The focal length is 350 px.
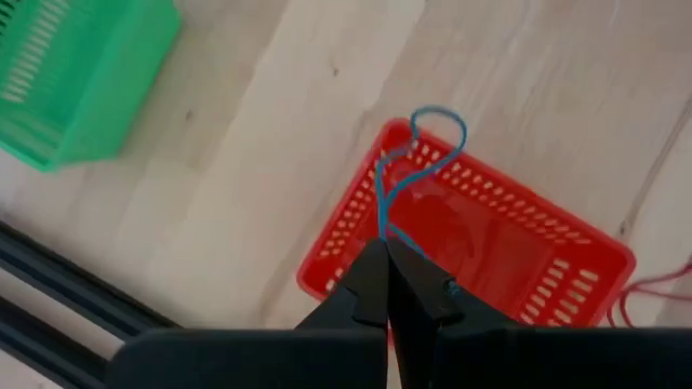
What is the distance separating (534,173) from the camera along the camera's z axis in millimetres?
242

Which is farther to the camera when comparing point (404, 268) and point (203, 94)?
point (203, 94)

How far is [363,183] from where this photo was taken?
0.207 m

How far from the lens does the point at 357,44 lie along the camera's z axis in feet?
0.835

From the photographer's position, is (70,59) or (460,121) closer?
(460,121)

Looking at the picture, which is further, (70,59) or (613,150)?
(70,59)

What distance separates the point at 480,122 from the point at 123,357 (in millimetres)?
250

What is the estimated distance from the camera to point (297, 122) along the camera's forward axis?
25.7 centimetres

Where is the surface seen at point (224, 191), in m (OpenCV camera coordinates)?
(-0.093, -0.005, 0.261)

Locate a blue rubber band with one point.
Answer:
(421, 152)

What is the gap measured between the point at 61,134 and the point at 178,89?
96mm

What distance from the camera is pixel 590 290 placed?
0.637ft

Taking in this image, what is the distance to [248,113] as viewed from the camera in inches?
10.26

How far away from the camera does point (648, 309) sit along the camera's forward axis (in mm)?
233

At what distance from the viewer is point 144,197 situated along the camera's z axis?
0.266 meters

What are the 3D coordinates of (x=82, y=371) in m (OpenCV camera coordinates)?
(-0.189, 0.123, 0.246)

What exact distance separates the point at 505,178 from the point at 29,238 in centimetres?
34.8

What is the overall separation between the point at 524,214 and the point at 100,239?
307mm
